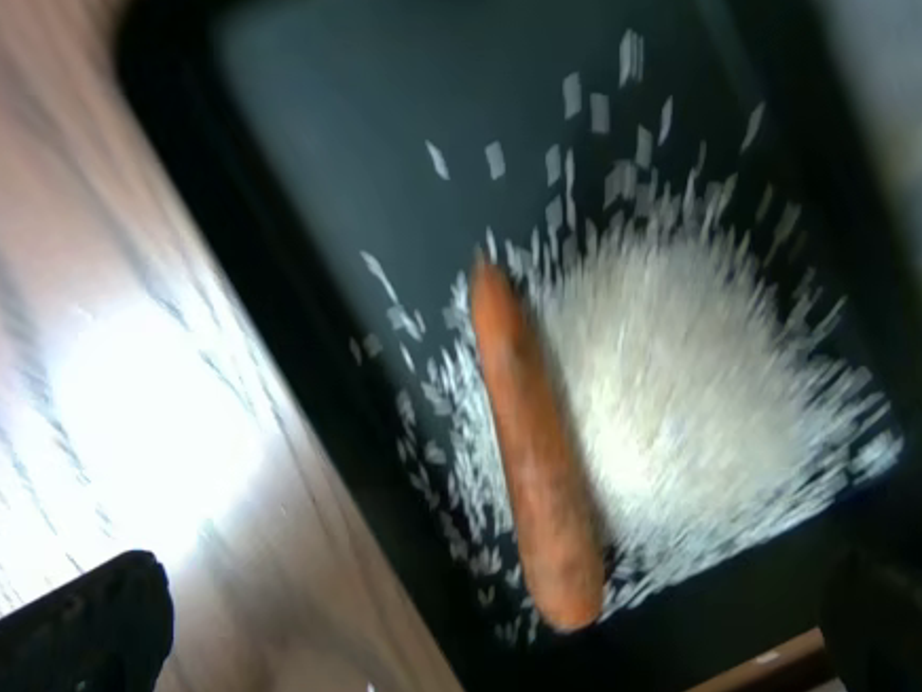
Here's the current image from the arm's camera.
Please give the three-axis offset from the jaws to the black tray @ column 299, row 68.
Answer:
6.2 centimetres to the left, 5.4 centimetres up and 17.0 centimetres forward, gripper frame.
